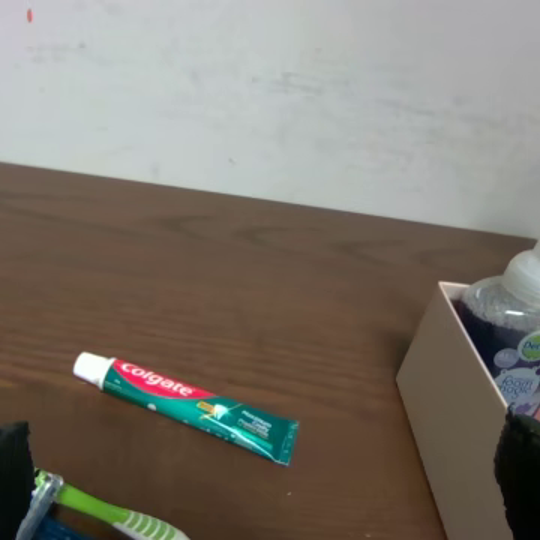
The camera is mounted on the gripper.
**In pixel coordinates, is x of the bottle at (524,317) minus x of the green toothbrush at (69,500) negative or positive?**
Positive.

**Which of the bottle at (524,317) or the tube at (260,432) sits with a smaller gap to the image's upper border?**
The bottle.

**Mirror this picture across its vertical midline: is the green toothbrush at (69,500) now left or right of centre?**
Right.

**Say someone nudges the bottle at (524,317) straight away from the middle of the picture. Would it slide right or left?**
Right.

